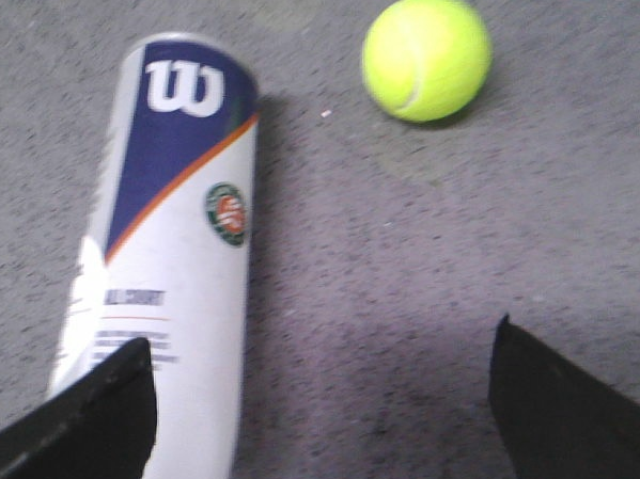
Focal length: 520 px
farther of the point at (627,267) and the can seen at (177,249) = the point at (627,267)
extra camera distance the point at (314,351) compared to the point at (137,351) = 15.1 cm
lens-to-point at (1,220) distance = 30.6 cm
